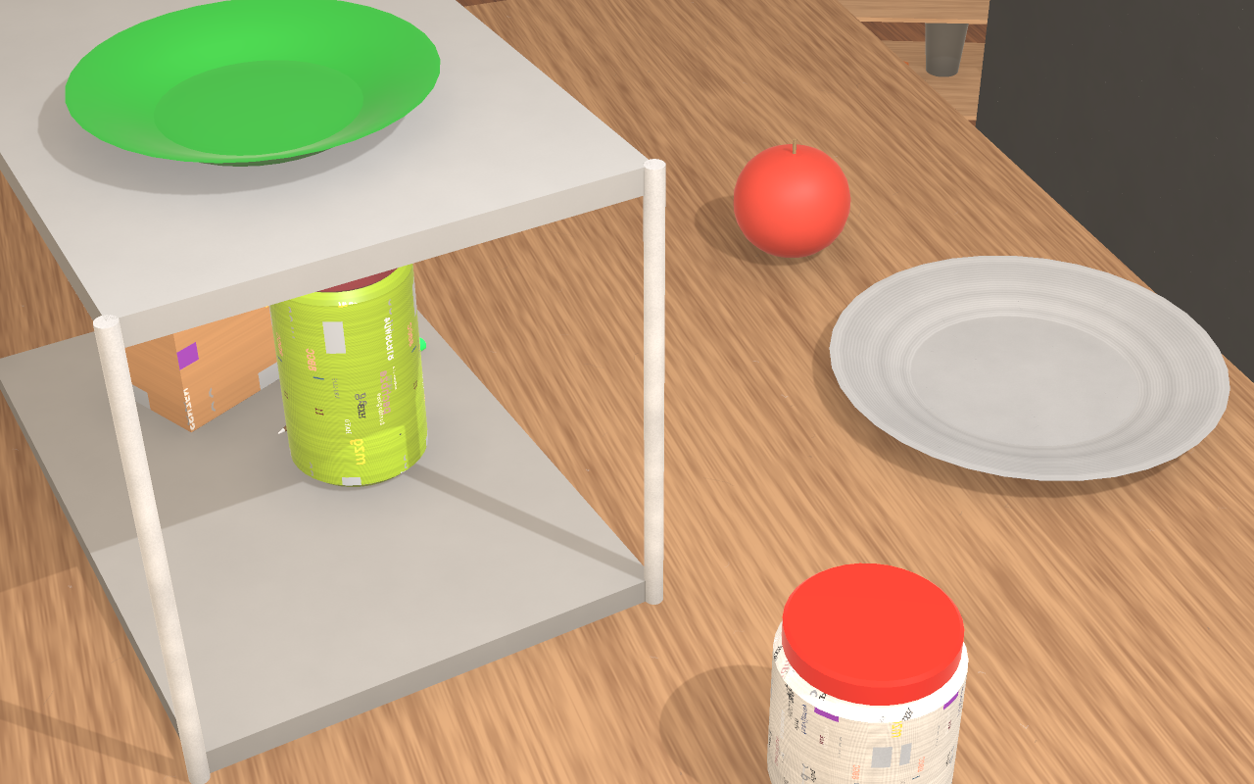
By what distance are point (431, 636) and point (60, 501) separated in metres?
0.25

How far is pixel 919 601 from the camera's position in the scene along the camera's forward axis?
84.8cm

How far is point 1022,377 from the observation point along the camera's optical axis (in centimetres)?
115.5

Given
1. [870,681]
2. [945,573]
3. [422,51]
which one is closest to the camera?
[870,681]

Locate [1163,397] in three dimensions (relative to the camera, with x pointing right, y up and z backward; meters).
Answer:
(0.326, -0.003, -1.129)

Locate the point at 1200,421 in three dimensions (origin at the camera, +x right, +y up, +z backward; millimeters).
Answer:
(338, -18, -1096)

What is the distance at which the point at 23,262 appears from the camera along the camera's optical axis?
128.3 cm

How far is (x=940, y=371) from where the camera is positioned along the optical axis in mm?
1161

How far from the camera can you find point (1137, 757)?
0.90 m

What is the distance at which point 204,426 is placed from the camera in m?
1.10

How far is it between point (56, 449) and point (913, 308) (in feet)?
1.77

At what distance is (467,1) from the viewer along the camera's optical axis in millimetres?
3636

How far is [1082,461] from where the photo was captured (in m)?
1.07

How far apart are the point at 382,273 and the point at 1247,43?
2.622 feet

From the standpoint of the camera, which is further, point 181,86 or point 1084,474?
point 1084,474

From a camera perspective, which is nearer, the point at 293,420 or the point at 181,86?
the point at 181,86

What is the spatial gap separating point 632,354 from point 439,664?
1.016 feet
